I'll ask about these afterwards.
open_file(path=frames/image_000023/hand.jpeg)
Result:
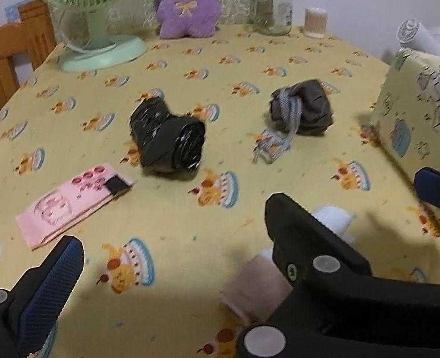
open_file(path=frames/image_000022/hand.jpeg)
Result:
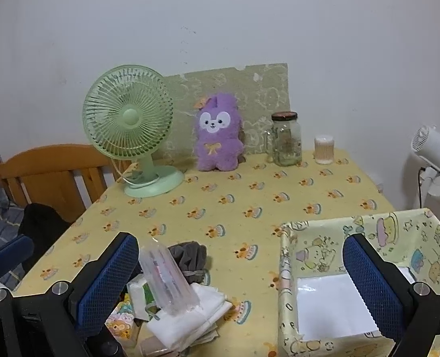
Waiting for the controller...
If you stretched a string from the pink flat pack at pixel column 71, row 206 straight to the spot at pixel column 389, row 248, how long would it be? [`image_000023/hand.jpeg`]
roughly 22.8 cm
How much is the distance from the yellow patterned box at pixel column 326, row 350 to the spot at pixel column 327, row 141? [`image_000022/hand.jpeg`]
They're about 57.4 cm apart.
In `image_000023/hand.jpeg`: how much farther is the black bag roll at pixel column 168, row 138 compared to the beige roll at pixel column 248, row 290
by 5.1 cm
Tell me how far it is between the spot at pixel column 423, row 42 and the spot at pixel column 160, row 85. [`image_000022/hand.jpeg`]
~85.8 cm
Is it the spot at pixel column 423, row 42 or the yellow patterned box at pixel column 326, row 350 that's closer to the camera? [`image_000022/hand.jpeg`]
The yellow patterned box at pixel column 326, row 350 is nearer.
